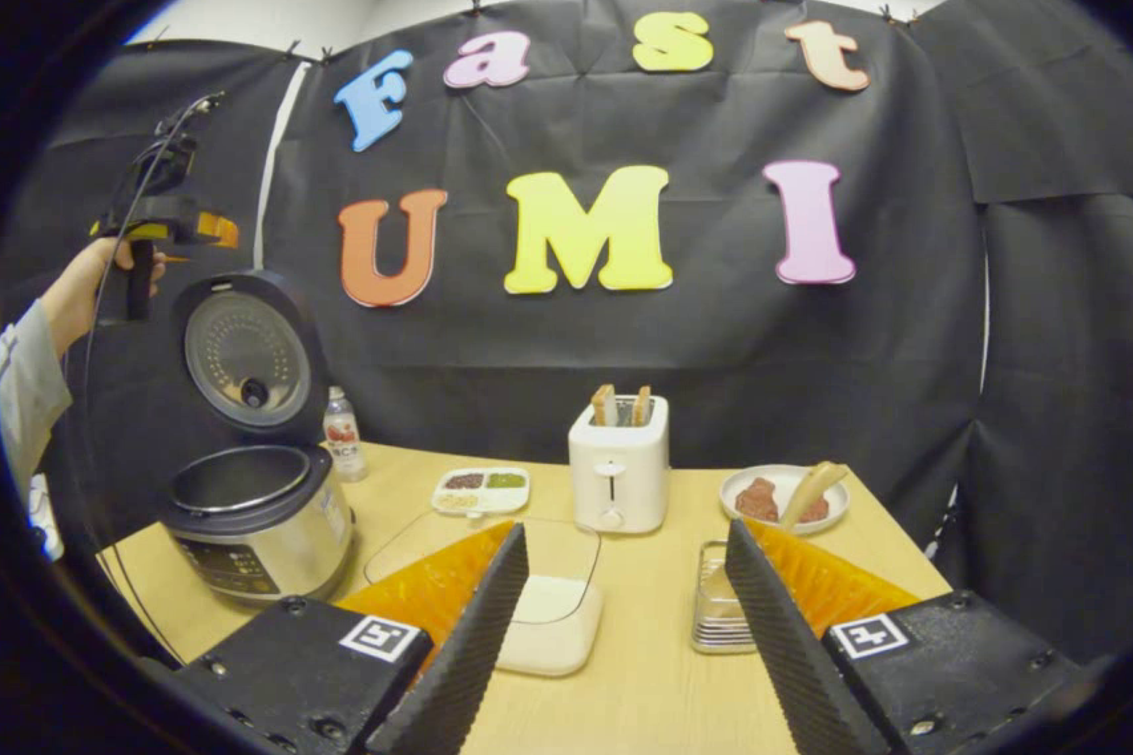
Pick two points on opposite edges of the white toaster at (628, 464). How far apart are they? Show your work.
Real size: about 12.9 cm
Edges: (569, 464), (668, 464)
Size in pixels = 668 - 569 = 99 px
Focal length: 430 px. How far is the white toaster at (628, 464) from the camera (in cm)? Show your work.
Depth = focal length * real size / size in pixels = 430 * 12.9 / 99 = 56.0 cm
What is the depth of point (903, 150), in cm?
70.7
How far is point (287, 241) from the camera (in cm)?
79.7
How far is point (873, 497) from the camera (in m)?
0.575
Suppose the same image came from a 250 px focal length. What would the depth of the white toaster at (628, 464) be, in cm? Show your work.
Depth = focal length * real size / size in pixels = 250 * 12.9 / 99 = 32.6 cm
